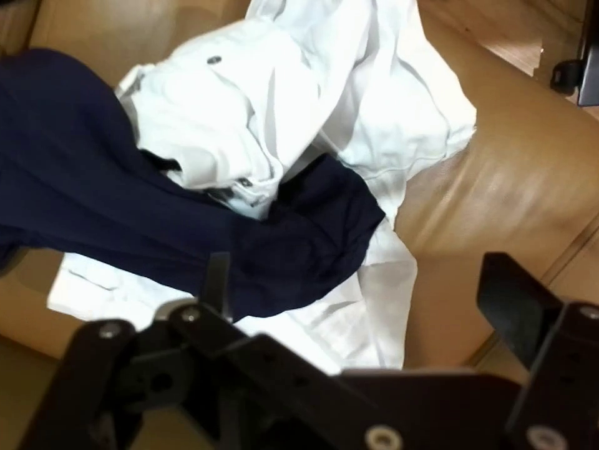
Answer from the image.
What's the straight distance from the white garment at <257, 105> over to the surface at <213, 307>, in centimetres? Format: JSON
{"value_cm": 19.5}

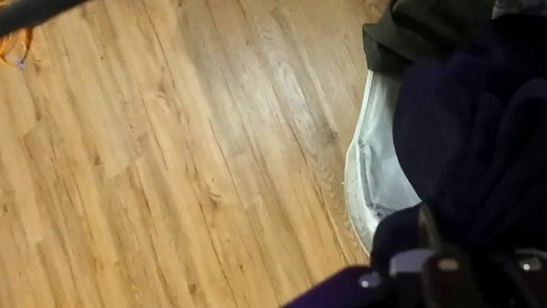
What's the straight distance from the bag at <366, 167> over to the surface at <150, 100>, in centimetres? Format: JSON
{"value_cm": 133.2}

